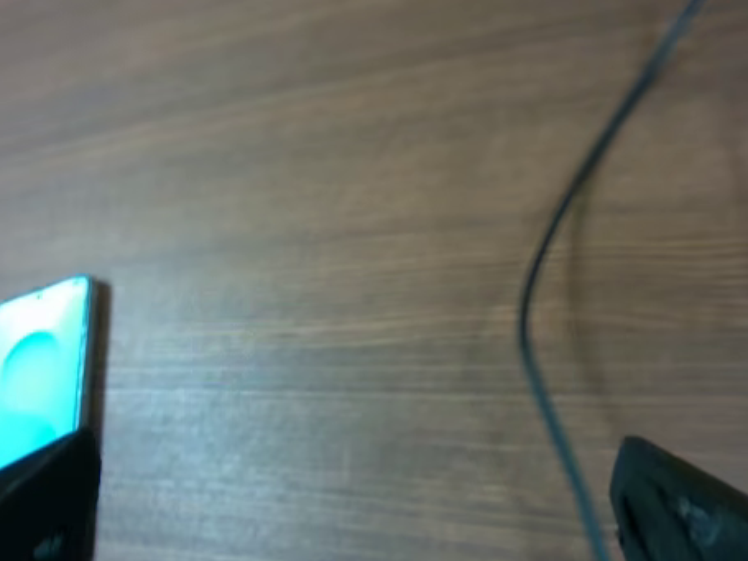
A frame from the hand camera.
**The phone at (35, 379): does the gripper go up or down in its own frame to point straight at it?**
It's down in the gripper's frame.

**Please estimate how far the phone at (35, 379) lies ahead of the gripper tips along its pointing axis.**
13.9 cm from the fingertips.

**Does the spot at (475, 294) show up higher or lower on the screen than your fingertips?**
In the picture, the spot at (475, 294) appears higher than the fingertips.

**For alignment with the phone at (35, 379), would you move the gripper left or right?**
Easy: left.

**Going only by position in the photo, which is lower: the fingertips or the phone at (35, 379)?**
The fingertips are lower in the photo.

